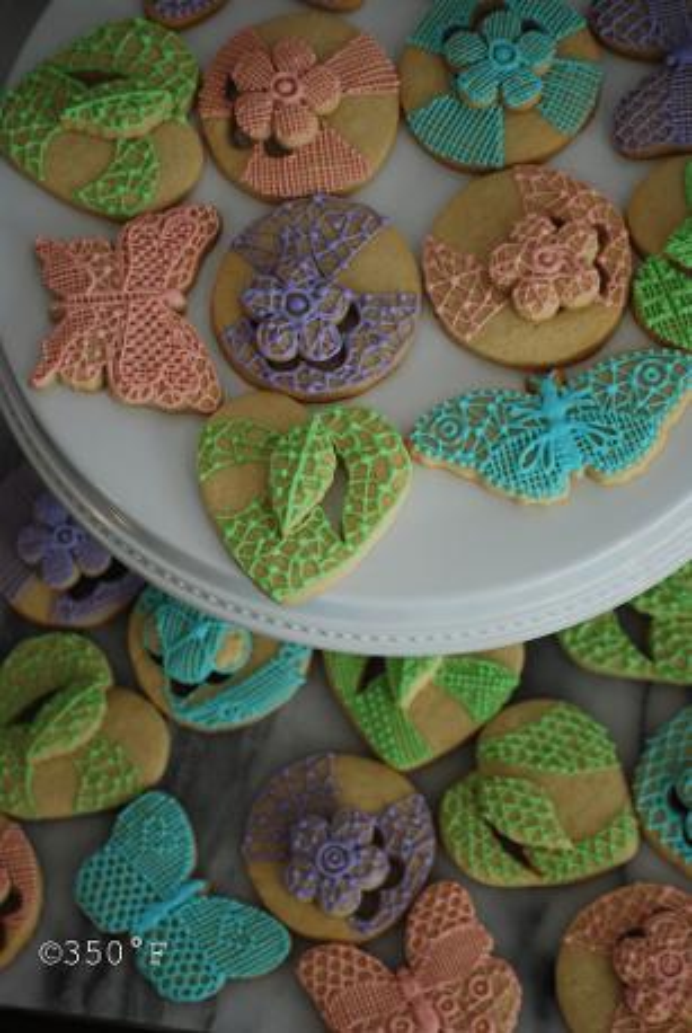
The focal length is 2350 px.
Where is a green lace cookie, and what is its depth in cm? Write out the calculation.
Position in the image: (294, 488)
Edge pixels: (199, 477), (402, 501)
Size in pixels = sqrt((402 - 199)^2 + (501 - 477)^2) = 204 px
Real size: about 7.2 cm
Distance from the camera = focal length * real size / size in pixels = 2350 * 7.2 / 204 = 82.9 cm
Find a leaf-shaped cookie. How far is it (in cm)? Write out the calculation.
Position in the image: (300, 472)
Edge pixels: (282, 535), (316, 416)
Size in pixels = sqrt((316 - 282)^2 + (535 - 416)^2) = 124 px
Real size: about 4.3 cm
Distance from the camera = focal length * real size / size in pixels = 2350 * 4.3 / 124 = 81.5 cm
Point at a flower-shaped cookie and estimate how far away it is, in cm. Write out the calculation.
Position in the image: (548, 267)
Edge pixels: (492, 278), (598, 253)
Size in pixels = sqrt((598 - 492)^2 + (278 - 253)^2) = 109 px
Real size: about 3.9 cm
Distance from the camera = focal length * real size / size in pixels = 2350 * 3.9 / 109 = 84.1 cm
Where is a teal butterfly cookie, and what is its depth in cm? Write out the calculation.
Position in the image: (174, 907)
Edge pixels: (111, 833), (242, 977)
Size in pixels = sqrt((242 - 111)^2 + (977 - 833)^2) = 195 px
Real size: about 7.8 cm
Distance from the camera = focal length * real size / size in pixels = 2350 * 7.8 / 195 = 94.0 cm
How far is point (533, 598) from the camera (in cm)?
82.0
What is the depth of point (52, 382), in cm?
85.7
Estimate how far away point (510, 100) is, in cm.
87.9
